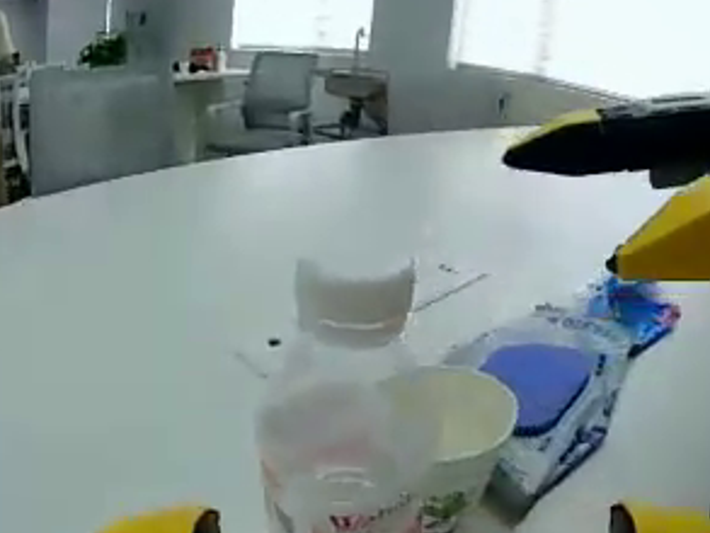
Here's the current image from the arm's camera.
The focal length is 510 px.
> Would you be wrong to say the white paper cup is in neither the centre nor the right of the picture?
yes
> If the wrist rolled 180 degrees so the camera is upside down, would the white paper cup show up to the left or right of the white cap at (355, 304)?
left
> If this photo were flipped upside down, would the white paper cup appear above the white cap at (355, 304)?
yes
